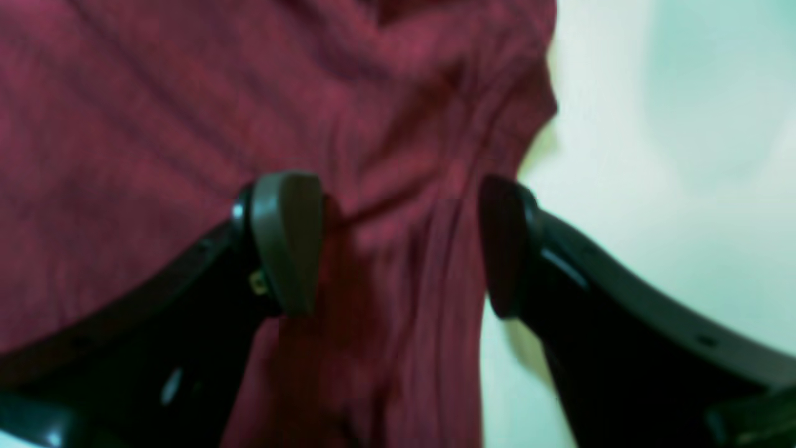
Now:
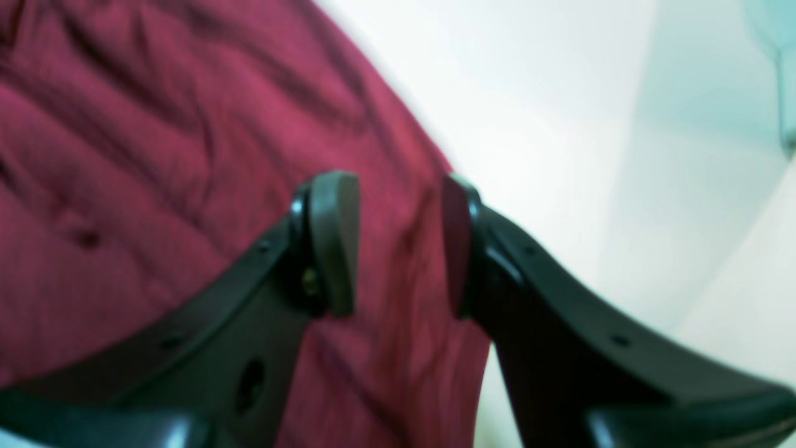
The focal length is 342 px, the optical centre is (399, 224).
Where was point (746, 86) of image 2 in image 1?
out of view
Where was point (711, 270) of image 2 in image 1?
out of view
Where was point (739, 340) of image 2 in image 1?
out of view
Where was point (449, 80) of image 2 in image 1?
out of view
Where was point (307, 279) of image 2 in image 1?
on the gripper
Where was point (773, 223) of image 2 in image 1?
out of view
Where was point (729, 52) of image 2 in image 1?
out of view
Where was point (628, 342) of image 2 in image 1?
on the gripper
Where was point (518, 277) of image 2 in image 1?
on the gripper
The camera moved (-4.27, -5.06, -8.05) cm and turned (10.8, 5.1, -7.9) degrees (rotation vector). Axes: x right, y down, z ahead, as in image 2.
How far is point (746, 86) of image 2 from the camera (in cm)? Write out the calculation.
Same point in image 1: out of view, so can't triangulate
Depth by eye ≈ 29.1 cm
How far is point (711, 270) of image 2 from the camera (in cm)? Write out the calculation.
Same point in image 1: out of view, so can't triangulate
Depth by eye ≈ 25.6 cm
